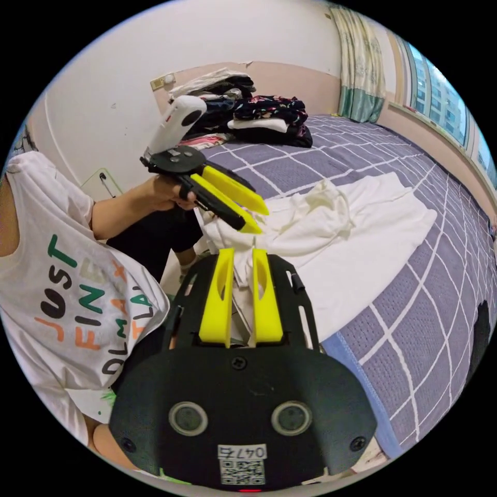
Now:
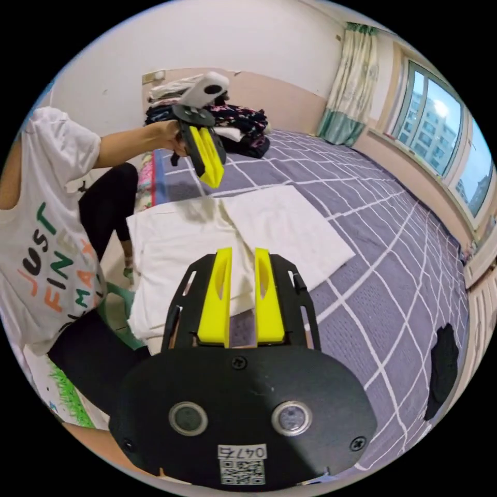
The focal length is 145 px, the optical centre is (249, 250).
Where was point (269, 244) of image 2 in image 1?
[366, 239]
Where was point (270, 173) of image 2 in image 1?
[329, 163]
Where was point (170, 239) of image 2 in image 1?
[276, 246]
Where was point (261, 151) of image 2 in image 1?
[309, 140]
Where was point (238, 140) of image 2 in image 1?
[285, 130]
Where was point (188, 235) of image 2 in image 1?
[294, 239]
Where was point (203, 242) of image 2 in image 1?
[312, 244]
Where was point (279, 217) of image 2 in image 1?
[364, 211]
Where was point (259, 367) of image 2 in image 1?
on the gripper
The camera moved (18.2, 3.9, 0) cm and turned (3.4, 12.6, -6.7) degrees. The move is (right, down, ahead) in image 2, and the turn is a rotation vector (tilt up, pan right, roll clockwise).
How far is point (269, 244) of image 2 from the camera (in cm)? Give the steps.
In image 1: (366, 239)
Lens distortion: too large to triangulate
Depth by eye: about 37.0 cm
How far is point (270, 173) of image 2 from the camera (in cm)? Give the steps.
In image 1: (329, 163)
Lens distortion: too large to triangulate
Depth by eye: about 63.4 cm
